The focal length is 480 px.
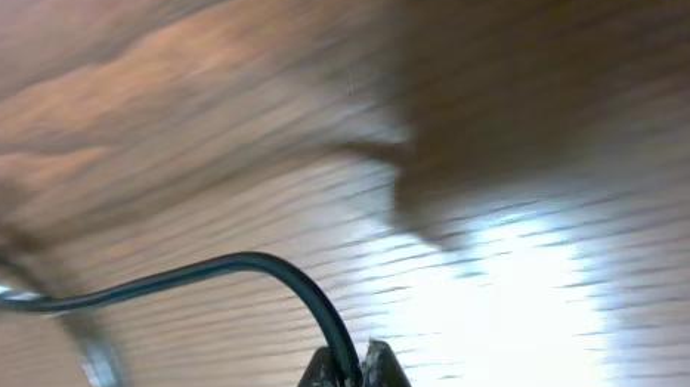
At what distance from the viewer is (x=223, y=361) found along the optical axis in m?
0.159

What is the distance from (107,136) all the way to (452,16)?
0.100 metres

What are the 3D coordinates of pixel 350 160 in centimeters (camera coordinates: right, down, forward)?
(0.1, -0.8, 11.2)

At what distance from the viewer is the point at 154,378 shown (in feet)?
0.586

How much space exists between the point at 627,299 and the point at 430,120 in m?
0.058

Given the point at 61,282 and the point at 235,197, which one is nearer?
the point at 235,197

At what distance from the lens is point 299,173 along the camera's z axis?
0.119m

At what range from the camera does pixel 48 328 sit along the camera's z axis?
0.189 meters

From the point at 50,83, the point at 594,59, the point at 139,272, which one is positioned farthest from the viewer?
the point at 139,272

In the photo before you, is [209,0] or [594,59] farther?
[209,0]

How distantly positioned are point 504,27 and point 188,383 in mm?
156

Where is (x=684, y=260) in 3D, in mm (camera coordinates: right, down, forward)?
(68, 14, 95)

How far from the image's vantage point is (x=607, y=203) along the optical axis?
0.096 metres

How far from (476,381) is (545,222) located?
5.0 centimetres

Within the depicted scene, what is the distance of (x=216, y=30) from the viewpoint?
11.1 cm

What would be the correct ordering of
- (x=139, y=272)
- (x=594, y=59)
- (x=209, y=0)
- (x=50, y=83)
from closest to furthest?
1. (x=594, y=59)
2. (x=209, y=0)
3. (x=50, y=83)
4. (x=139, y=272)

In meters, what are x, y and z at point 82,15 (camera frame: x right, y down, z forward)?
(-0.066, -0.045, 0.122)

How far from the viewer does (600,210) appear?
9.7cm

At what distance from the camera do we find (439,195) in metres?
0.108

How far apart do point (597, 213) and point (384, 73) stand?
0.052 m

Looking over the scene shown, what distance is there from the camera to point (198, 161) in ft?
0.421

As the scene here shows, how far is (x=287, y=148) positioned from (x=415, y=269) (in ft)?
0.142

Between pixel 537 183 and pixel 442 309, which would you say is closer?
pixel 537 183
